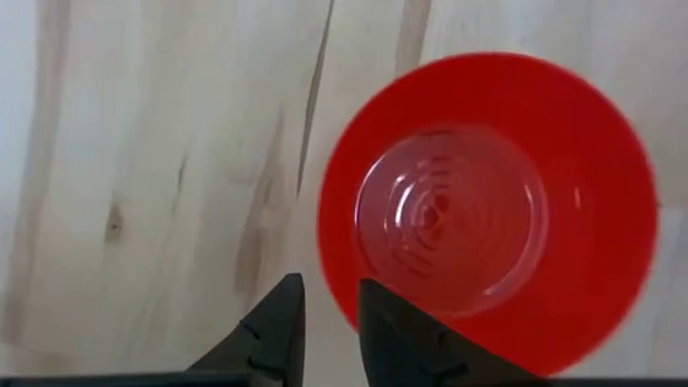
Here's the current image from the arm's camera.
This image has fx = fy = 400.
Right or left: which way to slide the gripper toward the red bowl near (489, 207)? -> right
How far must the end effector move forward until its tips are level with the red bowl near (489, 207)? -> 7.6 centimetres
